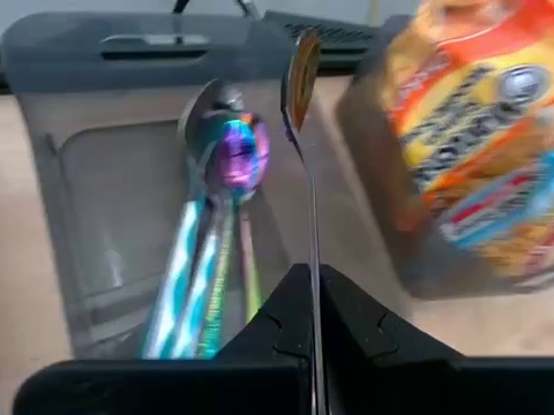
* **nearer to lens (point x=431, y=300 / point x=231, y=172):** point x=231, y=172
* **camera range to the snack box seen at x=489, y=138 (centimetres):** 20.4
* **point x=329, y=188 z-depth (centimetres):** 28.3
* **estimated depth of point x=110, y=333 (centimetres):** 19.5
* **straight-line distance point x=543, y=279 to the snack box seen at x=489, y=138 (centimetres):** 10.2
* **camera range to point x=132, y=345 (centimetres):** 19.6
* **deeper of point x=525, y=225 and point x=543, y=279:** point x=543, y=279
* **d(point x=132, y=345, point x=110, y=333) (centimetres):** 1.3
